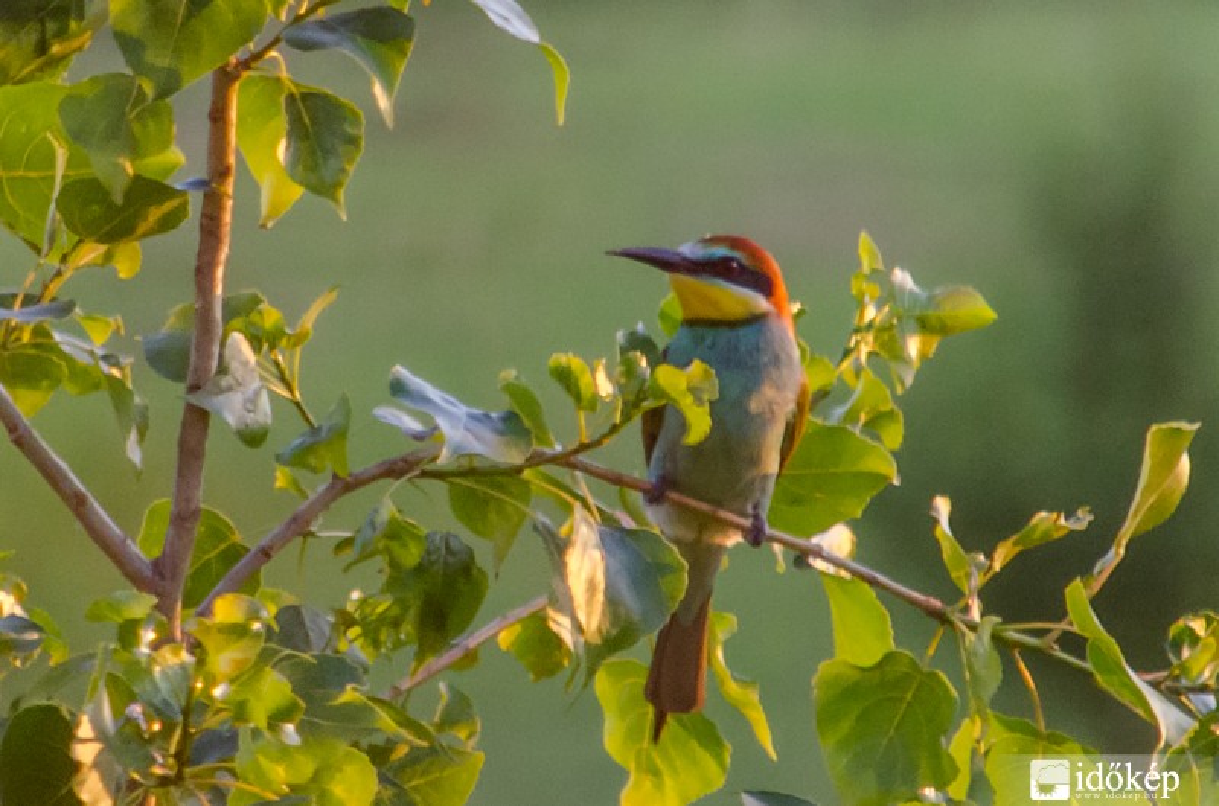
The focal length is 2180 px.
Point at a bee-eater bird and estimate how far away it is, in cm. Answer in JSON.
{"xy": [733, 441], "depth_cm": 96.1}
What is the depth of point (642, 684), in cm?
78.8
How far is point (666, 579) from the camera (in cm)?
64.2
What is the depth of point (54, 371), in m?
0.721
